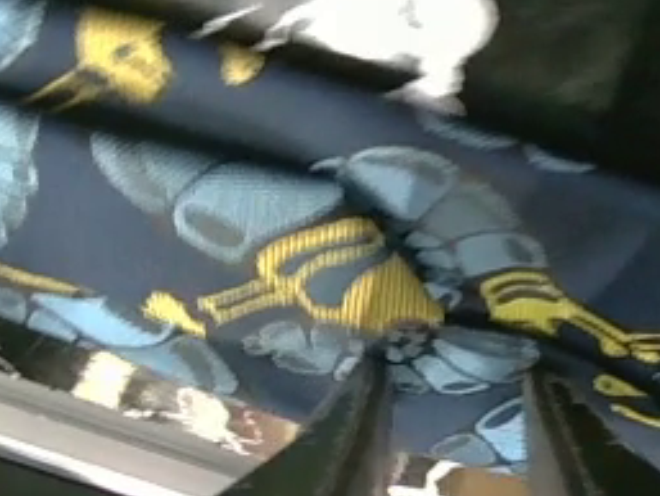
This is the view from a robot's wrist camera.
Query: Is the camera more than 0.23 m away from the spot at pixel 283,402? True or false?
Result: False
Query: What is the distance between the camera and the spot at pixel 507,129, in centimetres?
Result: The depth is 10.8 cm.
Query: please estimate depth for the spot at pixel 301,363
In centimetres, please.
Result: About 14.7 cm.
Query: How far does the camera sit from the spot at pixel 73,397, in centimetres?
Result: The depth is 21.5 cm.
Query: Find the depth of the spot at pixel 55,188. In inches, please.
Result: 5.1 in or so.
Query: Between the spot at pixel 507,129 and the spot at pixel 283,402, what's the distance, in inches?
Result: Close to 2.7 in.
